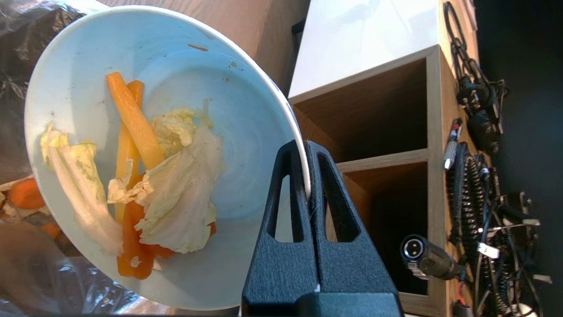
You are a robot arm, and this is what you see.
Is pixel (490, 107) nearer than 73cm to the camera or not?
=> Yes.
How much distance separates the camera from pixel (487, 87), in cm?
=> It's 49.2cm away.
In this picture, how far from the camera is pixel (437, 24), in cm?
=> Maybe 48.5cm.
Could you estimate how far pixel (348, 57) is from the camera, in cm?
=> About 61.8cm from the camera.
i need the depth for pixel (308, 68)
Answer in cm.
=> The camera is 70.5cm from pixel (308, 68).
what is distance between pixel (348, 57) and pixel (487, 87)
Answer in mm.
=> Roughly 258mm in a straight line.
